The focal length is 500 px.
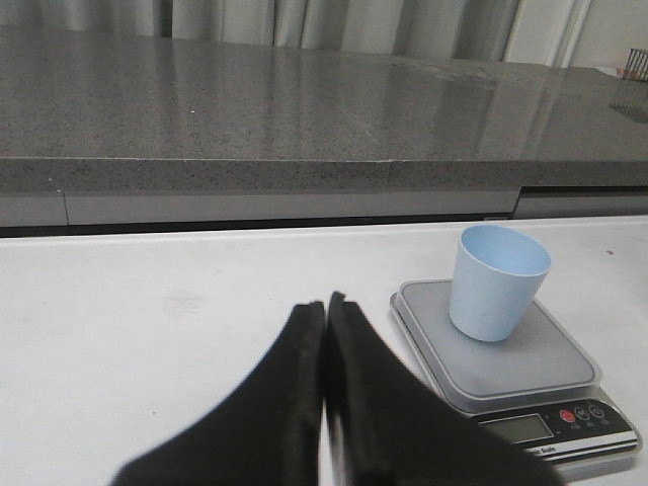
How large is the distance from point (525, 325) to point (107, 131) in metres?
0.505

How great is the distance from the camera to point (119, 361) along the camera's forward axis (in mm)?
419

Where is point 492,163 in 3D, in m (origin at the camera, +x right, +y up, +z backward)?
(0.222, 0.076, -0.660)

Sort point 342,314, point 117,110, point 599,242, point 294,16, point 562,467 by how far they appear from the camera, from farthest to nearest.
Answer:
1. point 294,16
2. point 599,242
3. point 117,110
4. point 562,467
5. point 342,314

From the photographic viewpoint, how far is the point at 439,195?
2.245 ft

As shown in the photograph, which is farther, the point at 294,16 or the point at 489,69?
the point at 489,69

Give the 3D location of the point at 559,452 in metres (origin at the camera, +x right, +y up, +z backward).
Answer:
(0.174, -0.172, -0.371)

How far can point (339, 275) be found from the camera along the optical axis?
56.0 centimetres

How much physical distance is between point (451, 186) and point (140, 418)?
460 millimetres

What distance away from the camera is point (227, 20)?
109.1 centimetres

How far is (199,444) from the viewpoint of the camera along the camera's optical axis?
0.063 meters

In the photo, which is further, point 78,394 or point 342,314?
point 78,394

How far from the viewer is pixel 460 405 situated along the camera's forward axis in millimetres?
391

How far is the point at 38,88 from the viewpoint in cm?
69.0

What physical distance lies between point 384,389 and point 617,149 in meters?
0.820

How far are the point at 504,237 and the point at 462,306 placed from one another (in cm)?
7.5

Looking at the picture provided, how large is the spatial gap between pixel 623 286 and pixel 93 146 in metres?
0.642

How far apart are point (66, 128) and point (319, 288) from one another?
1.145 ft

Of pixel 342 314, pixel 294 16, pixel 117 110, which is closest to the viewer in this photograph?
pixel 342 314

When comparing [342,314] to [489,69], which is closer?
[342,314]

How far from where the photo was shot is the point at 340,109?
0.776m

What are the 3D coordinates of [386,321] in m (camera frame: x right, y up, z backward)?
(0.062, -0.102, -0.504)

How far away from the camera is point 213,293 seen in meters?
0.508
